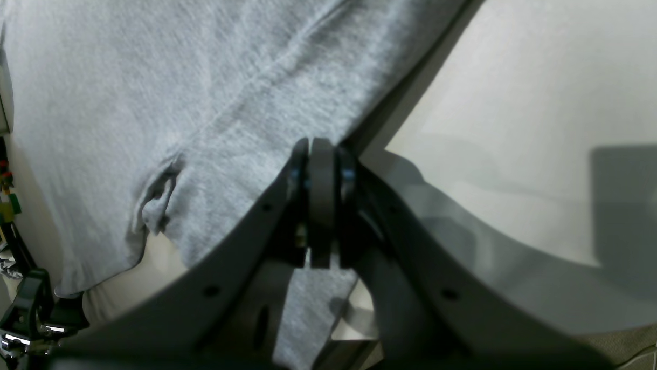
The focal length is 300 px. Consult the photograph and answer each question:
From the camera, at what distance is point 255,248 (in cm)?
6.8

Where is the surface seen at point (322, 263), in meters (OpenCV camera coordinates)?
(-0.002, 0.027, 0.101)

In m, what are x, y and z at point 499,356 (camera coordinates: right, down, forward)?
(0.026, 0.026, 0.045)

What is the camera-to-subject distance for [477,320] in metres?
0.052

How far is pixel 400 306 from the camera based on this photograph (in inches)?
2.63

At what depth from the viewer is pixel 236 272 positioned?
0.062 metres

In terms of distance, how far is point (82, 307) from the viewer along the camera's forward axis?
471 millimetres

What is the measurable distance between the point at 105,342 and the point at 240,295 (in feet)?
0.071

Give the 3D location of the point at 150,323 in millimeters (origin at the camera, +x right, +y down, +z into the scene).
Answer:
(-31, 24, 50)

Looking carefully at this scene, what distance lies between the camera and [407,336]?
0.212ft

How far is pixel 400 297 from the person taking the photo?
0.066m

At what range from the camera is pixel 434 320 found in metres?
0.053

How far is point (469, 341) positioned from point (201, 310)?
0.152 feet

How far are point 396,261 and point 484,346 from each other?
0.078 ft

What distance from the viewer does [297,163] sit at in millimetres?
97

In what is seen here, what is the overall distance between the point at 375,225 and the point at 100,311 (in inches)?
19.80

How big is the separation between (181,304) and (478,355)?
51 millimetres
